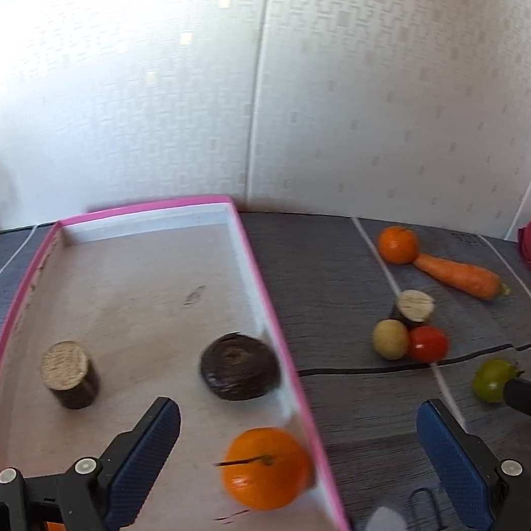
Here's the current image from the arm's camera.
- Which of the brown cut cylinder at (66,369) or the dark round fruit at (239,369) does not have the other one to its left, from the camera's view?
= the brown cut cylinder
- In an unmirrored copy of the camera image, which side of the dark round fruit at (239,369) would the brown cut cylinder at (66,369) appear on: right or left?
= left
